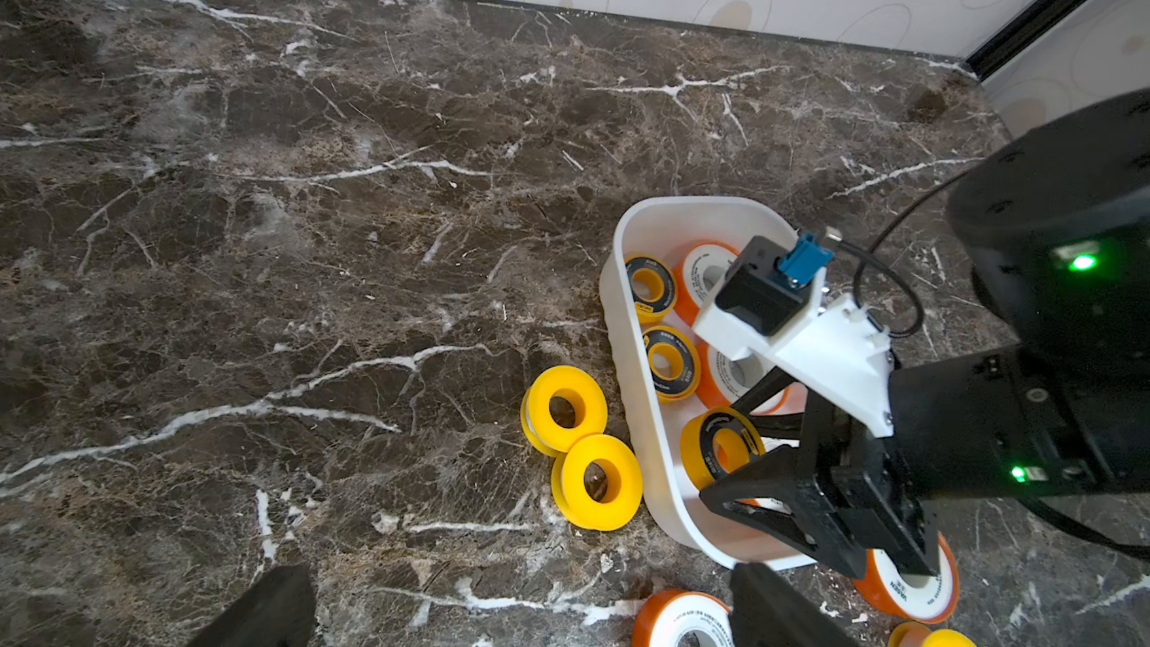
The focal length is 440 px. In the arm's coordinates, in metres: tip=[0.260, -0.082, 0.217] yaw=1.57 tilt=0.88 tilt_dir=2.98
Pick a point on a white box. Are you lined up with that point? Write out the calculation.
White box: at (628, 366)
Spot straight below the gripper: (455, 549)
Offset right in the picture: about 0.114 m
Offset up in the picture: about 0.111 m
Picture right, in the arm's axes = (cos(yaw), sin(yaw)) = (cos(1.57), sin(1.57)) = (0.001, 1.000)
Picture up, in the arm's axes = (-sin(yaw), cos(yaw)) = (-1.000, 0.001)
Move = offset right * picture right + offset up * picture up = 0.114 * (0.001, 1.000) + 0.111 * (-1.000, 0.001) = (-0.111, 0.114) m
Goal = tip + move = (0.260, -0.082) + (-0.111, 0.114) = (0.149, 0.032) m
Distance to move = sqrt((-0.111)^2 + 0.114^2) = 0.159 m
Lined up (within 0.02 m)? 0.159 >= 0.02, so no
